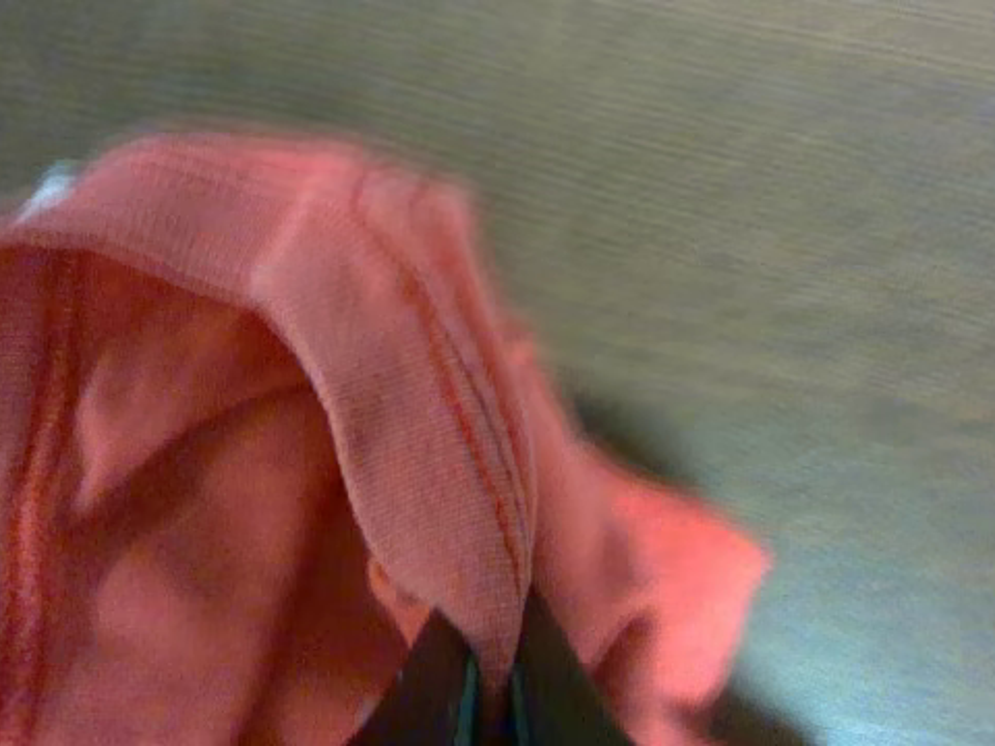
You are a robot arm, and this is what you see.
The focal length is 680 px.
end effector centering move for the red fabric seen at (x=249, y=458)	Left: 0.04 meters / up: 0.01 meters
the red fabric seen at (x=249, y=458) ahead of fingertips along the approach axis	0.03 meters
